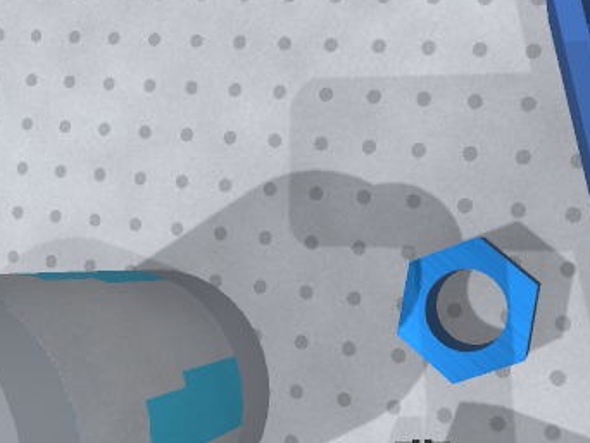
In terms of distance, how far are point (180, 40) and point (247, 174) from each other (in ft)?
0.123

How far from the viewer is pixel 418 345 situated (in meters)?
0.154

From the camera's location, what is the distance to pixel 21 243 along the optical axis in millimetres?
204

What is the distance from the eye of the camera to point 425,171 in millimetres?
168

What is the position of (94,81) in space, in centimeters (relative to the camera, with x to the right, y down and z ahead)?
(-5.0, -3.5, 19.9)

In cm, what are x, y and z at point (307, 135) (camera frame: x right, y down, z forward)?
(0.3, -2.0, 17.8)

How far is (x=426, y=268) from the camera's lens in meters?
0.154

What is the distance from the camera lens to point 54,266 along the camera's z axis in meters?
0.200

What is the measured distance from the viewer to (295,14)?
0.181 metres

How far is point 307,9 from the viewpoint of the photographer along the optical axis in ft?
0.589

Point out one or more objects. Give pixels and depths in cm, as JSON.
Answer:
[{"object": "nut", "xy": [430, 328], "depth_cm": 15.4}, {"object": "bottle", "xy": [11, 438], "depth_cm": 10.2}]

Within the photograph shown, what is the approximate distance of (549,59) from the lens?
0.525 ft
